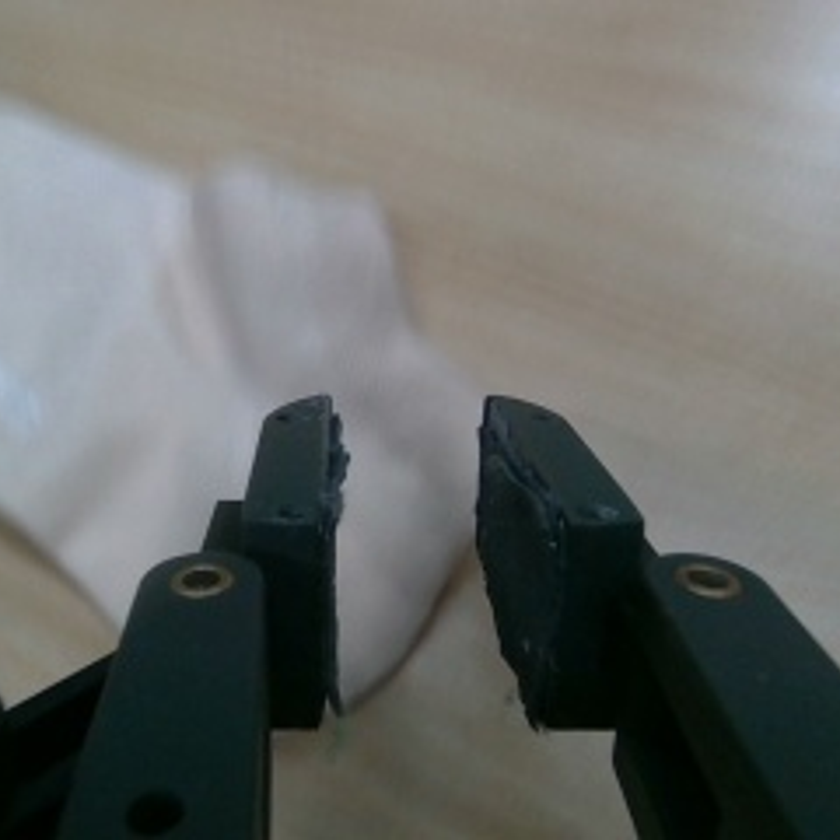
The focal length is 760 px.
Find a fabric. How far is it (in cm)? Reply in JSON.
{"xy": [57, 306], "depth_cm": 16.1}
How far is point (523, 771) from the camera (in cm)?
11.3
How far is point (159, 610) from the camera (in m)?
0.065
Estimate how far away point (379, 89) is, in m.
0.180
